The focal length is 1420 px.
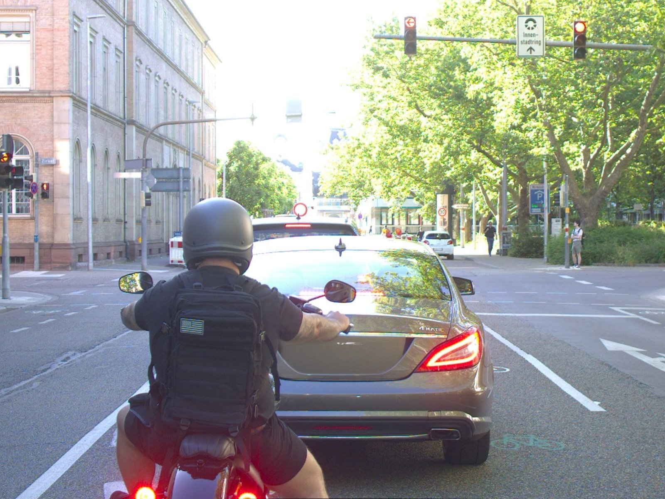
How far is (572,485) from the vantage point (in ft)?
27.8

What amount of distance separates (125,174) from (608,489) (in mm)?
50370

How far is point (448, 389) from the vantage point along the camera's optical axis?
792 cm

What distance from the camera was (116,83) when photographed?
55.4 meters

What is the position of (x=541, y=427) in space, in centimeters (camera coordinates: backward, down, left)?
(-1080, 134, -159)

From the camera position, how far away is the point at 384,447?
8.02 meters

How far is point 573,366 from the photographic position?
15457 millimetres

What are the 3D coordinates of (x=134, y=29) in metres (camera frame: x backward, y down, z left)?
(-59.61, -9.12, 8.29)

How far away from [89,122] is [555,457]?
42.0 meters

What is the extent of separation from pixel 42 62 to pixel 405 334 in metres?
42.6

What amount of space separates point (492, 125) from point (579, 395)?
57.5 meters

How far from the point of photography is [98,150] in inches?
2023

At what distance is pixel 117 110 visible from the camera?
54.9 meters

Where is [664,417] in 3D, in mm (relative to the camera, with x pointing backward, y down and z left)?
(-11456, 1343, -2678)

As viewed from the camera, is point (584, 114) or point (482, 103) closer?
point (584, 114)

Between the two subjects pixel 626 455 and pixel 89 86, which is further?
pixel 89 86

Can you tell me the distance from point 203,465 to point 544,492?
3977mm

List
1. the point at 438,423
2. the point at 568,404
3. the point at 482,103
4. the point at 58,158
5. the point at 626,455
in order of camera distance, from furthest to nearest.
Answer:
the point at 482,103 > the point at 58,158 > the point at 568,404 > the point at 626,455 > the point at 438,423

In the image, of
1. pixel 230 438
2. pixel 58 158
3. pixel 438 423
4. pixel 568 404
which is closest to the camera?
pixel 230 438

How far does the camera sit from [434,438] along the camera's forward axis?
794cm

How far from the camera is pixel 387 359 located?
799 centimetres

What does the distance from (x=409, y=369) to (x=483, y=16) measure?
45.8 m

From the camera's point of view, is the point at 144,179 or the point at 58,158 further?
the point at 144,179
